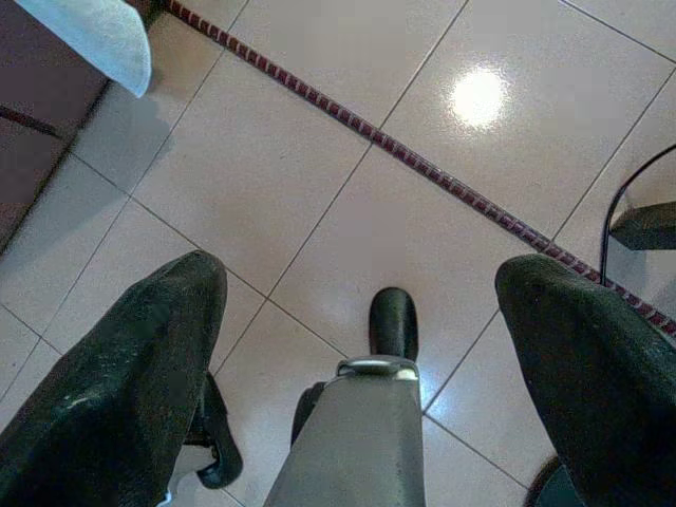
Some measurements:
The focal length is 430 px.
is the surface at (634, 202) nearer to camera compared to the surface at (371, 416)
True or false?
false
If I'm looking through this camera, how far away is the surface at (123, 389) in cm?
It's 5.7 cm away.
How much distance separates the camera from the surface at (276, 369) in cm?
That's 69.0 cm.
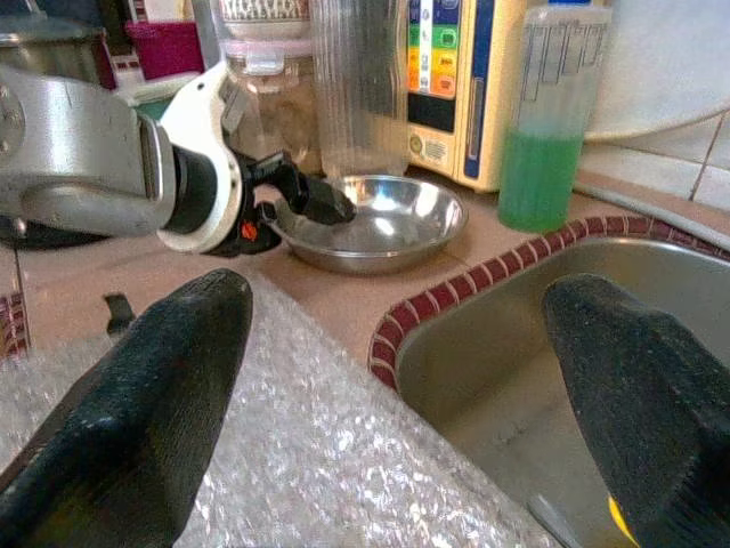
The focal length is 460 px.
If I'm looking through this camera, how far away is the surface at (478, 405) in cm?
It's 38.7 cm away.
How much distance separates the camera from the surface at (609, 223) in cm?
That's 41.2 cm.
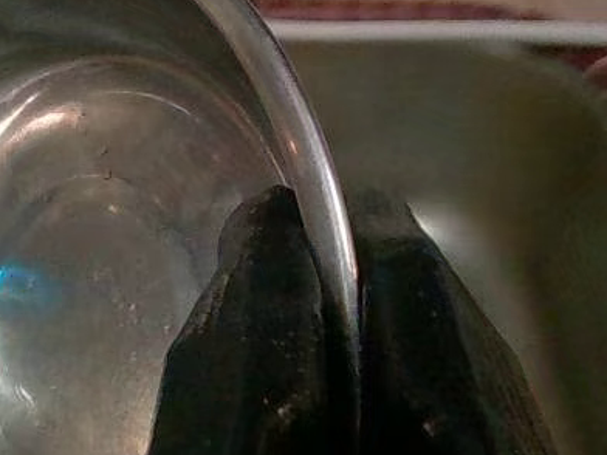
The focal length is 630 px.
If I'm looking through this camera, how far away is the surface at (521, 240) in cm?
It's 35.8 cm away.
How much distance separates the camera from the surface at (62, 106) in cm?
That's 14.7 cm.
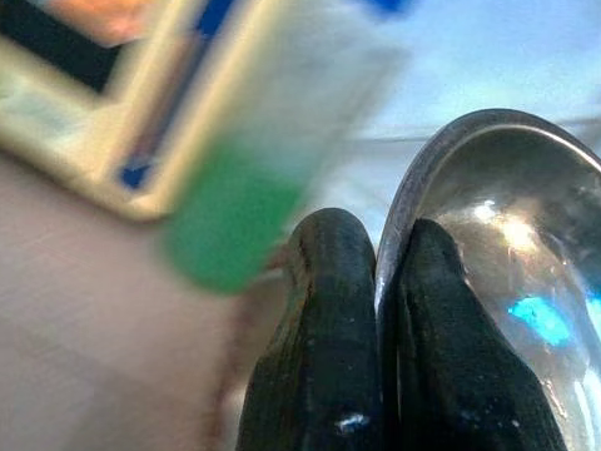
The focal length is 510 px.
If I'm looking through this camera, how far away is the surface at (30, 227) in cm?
It's 25.0 cm away.
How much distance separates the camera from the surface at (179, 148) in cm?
That's 25.3 cm.
